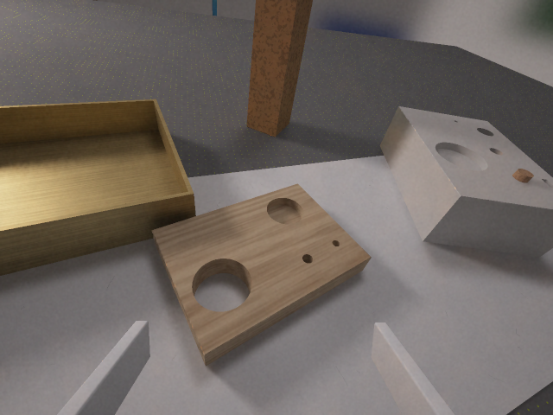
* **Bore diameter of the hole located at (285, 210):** 3.3 cm
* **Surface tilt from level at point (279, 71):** 90°
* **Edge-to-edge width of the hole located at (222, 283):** 3.9 cm
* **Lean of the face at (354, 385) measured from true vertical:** 90°
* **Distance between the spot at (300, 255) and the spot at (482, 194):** 16.8 cm
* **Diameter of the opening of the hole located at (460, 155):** 5.2 cm
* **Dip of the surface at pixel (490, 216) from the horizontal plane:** 90°
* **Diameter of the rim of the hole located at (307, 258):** 0.8 cm
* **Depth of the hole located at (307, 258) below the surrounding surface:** 0.8 cm
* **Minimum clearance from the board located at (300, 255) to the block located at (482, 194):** 8.2 cm
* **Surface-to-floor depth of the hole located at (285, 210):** 1.0 cm
